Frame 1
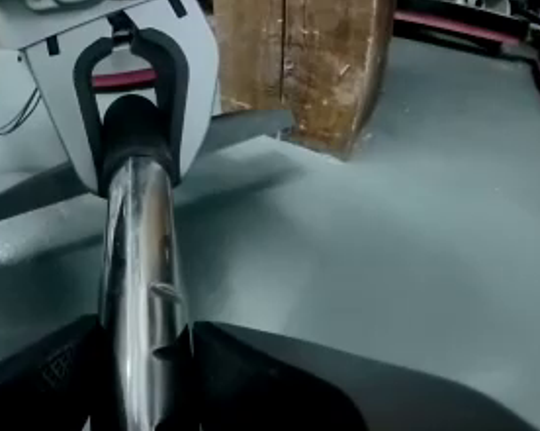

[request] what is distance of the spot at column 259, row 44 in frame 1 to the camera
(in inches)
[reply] approx. 10.5 in
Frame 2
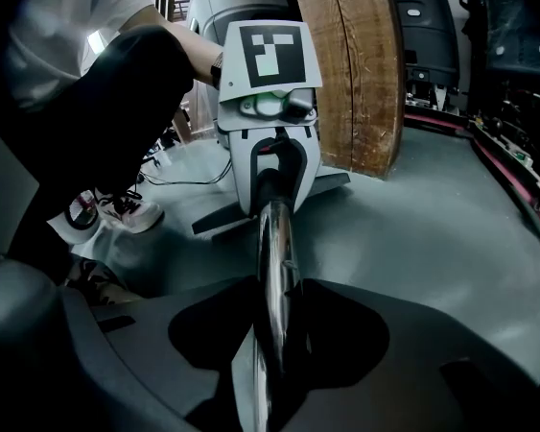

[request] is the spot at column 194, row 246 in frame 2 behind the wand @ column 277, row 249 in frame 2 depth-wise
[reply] yes
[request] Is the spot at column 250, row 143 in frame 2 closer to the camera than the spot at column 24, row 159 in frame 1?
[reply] yes
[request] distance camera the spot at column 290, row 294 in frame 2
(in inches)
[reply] approx. 3.7 in
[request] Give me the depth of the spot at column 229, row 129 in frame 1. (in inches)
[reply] approx. 8.2 in
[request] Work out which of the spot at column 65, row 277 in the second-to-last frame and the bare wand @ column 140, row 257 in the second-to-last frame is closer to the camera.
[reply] the bare wand @ column 140, row 257 in the second-to-last frame
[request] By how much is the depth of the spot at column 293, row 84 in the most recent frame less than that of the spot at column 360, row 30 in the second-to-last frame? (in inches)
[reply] 5.1 in
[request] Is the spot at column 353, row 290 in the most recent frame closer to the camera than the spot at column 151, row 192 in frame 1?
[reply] yes
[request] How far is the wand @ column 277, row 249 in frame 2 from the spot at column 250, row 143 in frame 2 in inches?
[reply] approx. 4.2 in
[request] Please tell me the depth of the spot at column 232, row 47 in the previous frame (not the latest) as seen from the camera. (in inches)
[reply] approx. 11.0 in
